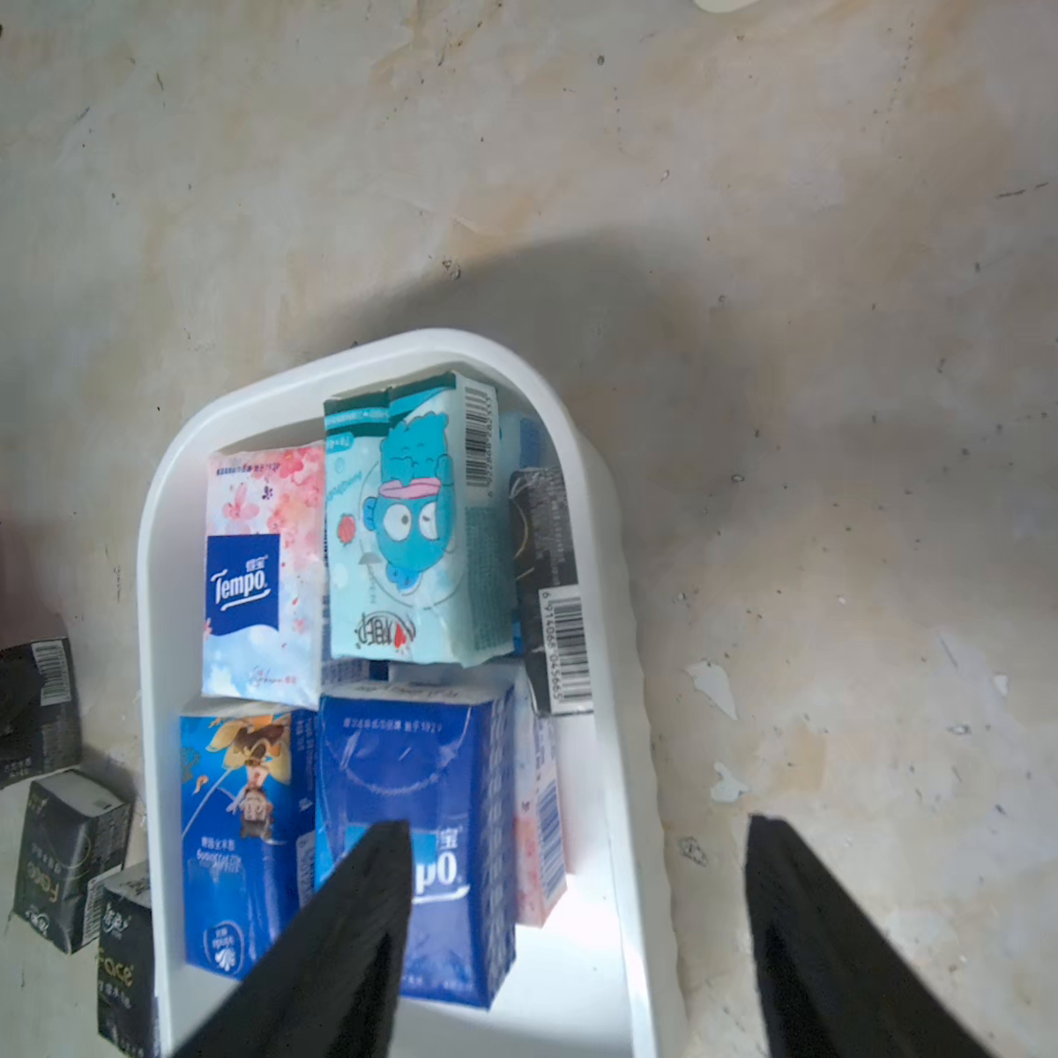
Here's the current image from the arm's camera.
From the camera's view, which side of the blue packet at (248,758) should I push, right or left, to slide it toward the black packet at (78,821)?
right
Suppose the blue packet at (248,758) gets towed away from the black packet at (78,821). Which side of the blue packet at (248,758) is at the front, left or right?
right
